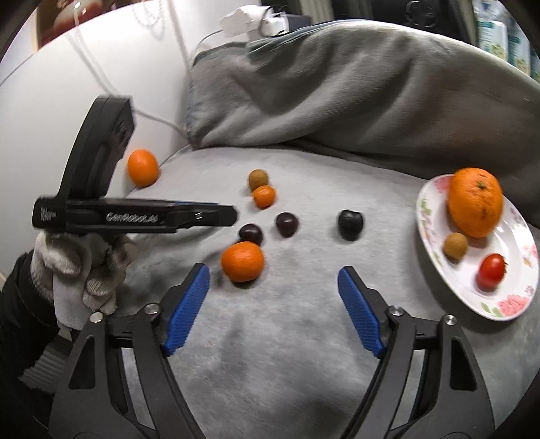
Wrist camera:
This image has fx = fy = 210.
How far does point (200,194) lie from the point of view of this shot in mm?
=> 289 millimetres.
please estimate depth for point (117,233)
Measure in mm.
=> 105 millimetres.
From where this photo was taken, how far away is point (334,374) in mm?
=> 108 millimetres.
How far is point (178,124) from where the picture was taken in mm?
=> 414 millimetres.
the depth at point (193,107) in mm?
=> 360 millimetres.
